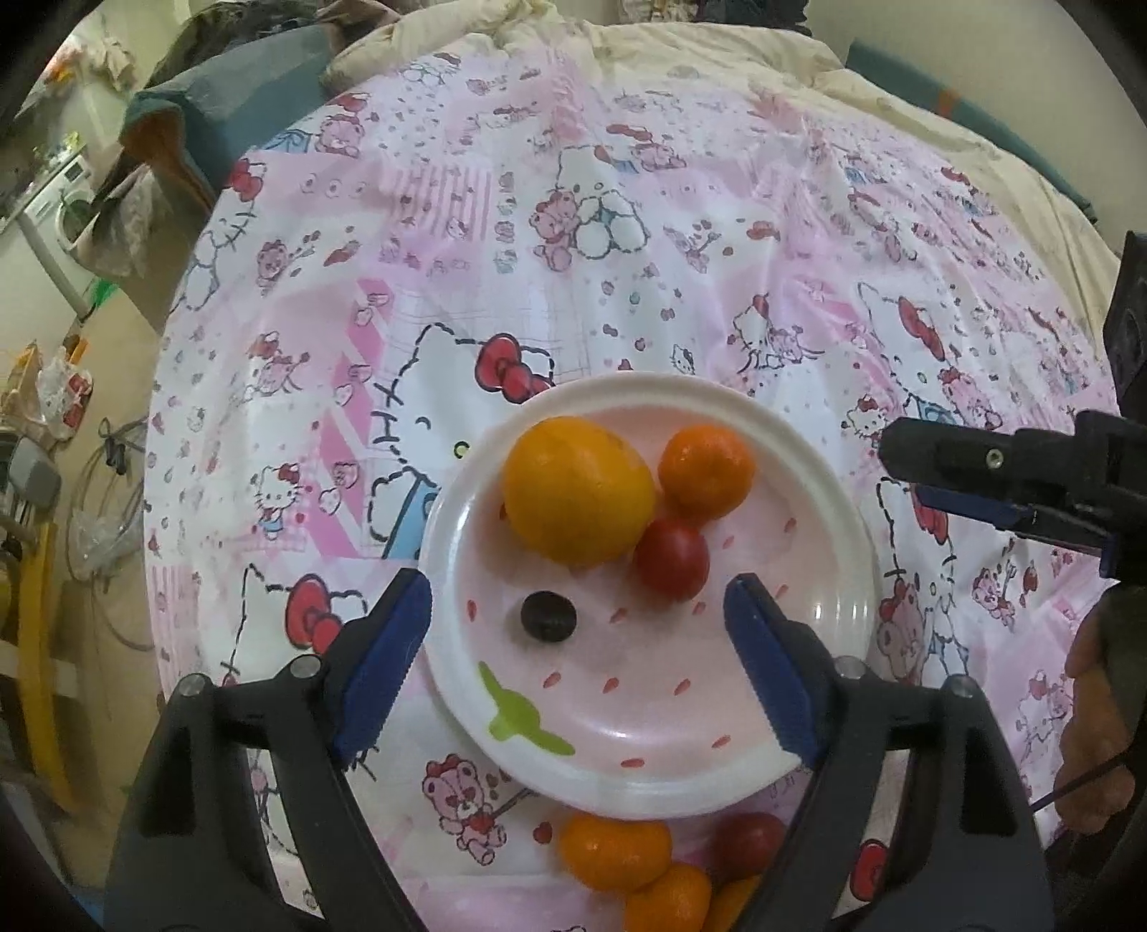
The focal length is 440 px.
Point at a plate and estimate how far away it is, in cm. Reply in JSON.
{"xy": [639, 716], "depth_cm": 16.2}
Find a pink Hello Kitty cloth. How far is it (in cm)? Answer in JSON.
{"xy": [472, 234], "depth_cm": 27.8}
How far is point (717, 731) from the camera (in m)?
0.15
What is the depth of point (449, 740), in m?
0.14
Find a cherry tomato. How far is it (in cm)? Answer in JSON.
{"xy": [671, 558], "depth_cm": 17.5}
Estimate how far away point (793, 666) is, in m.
0.07
